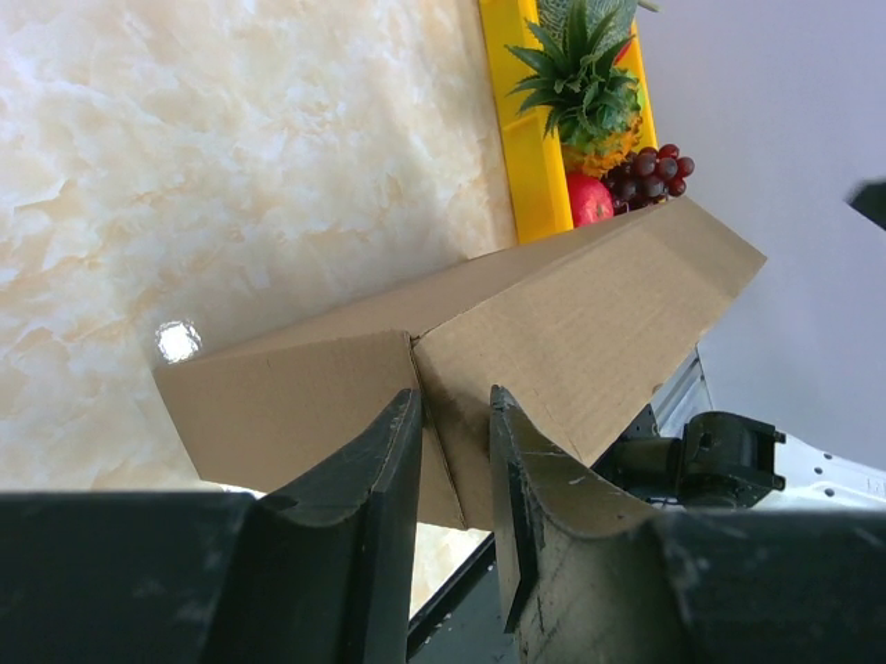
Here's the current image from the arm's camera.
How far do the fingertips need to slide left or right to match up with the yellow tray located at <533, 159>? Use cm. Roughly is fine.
right 7 centimetres

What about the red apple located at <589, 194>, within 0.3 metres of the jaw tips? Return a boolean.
false

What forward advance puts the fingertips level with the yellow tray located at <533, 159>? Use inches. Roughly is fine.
14 inches

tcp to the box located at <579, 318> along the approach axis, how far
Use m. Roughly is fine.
0.05 metres

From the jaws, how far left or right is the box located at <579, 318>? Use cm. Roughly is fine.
right 4 centimetres

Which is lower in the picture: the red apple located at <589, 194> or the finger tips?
the finger tips

